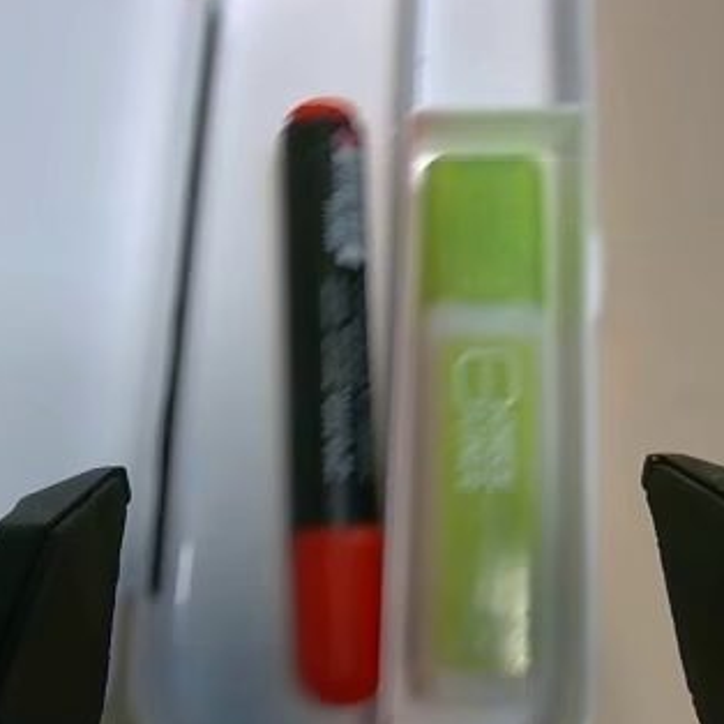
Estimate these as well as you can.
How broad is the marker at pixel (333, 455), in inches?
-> 0.6 in.
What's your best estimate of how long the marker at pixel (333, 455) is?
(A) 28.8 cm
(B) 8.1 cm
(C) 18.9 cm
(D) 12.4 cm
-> (D) 12.4 cm
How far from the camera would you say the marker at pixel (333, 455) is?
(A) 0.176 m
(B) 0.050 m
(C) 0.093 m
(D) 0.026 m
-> (A) 0.176 m
